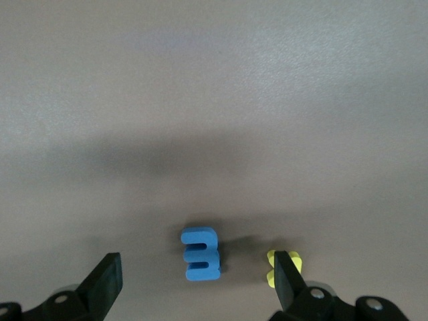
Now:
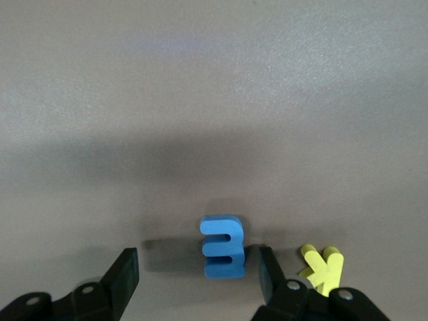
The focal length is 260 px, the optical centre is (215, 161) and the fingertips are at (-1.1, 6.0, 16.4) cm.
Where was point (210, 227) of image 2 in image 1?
[189, 238]
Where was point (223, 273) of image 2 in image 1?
[201, 276]
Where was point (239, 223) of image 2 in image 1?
[214, 233]
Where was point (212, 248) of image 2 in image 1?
[192, 255]
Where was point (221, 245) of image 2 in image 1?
[198, 253]
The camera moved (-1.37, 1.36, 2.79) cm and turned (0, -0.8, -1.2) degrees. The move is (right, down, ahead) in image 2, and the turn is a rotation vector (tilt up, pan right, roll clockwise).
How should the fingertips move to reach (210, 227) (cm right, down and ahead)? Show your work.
In image 1: (189, 238)
Lens distortion: small
With the camera's turn undone = (189, 238) rotated by (0, 0.8, 1.2) degrees = (191, 237)
Disparity in x = 191 - 210 = -19 px
Pixels from centre = 191 - 215 = -24 px
Depth = (focal length * move right - pixels from centre * move ahead) / disparity = (260 * (-1.37) - (-24) * 2.79) / (-19) = (-356.2 - (-66.96)) / (-19) = -289.24 / (-19) = 15.2 cm
Right of the camera = (x - centre x) * depth / focal length = (210 - 215) * 15.2 / 260 = -0.3 cm
Down from the camera = (y - centre y) * depth / focal length = (227 - 161) * 15.2 / 260 = 3.9 cm
From the fingertips = (right, down, depth) - fingertips = (-0.3, 3.9, 15.2) - (-1.1, 6.0, 16.4) = (0.8, -2.1, -1.2) cm
Between the fingers? no
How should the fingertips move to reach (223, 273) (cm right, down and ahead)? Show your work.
In image 1: (201, 276)
Lens distortion: small
With the camera's turn undone = (201, 276) rotated by (0, 0.8, 1.2) degrees = (202, 276)
Disparity in x = 202 - 223 = -21 px
Pixels from centre = 202 - 215 = -13 px
Depth = (focal length * move right - pixels from centre * move ahead) / disparity = (260 * (-1.37) - (-13) * 2.79) / (-21) = (-356.2 - (-36.27)) / (-21) = -319.93 / (-21) = 15.2 cm
Right of the camera = (x - centre x) * depth / focal length = (223 - 215) * 15.2 / 260 = 0.5 cm
Down from the camera = (y - centre y) * depth / focal length = (273 - 161) * 15.2 / 260 = 6.5 cm
From the fingertips = (right, down, depth) - fingertips = (0.5, 6.5, 15.2) - (-1.1, 6.0, 16.4) = (1.6, 0.5, -1.2) cm
Between the fingers? yes
